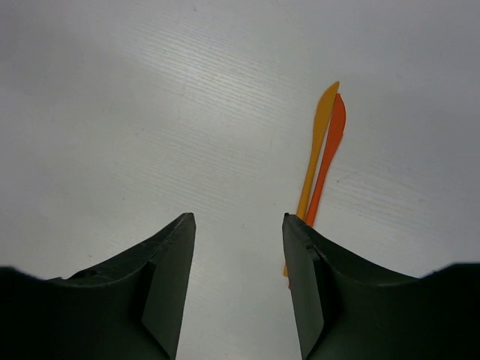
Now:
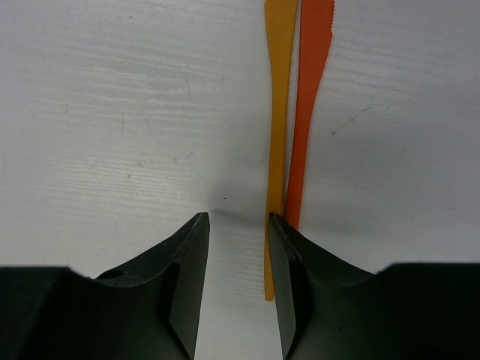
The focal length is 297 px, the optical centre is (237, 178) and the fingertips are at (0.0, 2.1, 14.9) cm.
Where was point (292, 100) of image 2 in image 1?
[319, 161]
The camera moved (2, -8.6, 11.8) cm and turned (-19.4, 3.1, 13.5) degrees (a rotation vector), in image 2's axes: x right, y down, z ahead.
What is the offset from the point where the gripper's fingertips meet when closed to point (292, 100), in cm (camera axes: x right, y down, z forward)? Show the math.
Match in image 1: (319, 161)
Lens distortion: small
Without the rotation = (319, 161) rotated by (19.4, -3.1, -13.5) degrees = (289, 37)
Shift in y = 37 - 100 = -63 px
Pixels from centre = 37 - 178 = -141 px
Depth = (focal length · move down - pixels from centre · move ahead) / shift = (297 · (-8.6) - (-141) · 11.8) / (-63) = (-2554.2 - (-1663.8)) / (-63) = -890.4 / (-63) = 14.1 cm
Right of the camera = (x - centre x) · depth / focal length = (292 - 237) · 14.1 / 297 = 2.6 cm
Down from the camera = (y - centre y) · depth / focal length = (100 - 178) · 14.1 / 297 = -3.7 cm
From the fingertips = (right, down, depth) - fingertips = (2.6, -3.7, 14.1) - (0.0, 2.1, 14.9) = (2.6, -5.8, -0.8) cm
Between the fingers? no
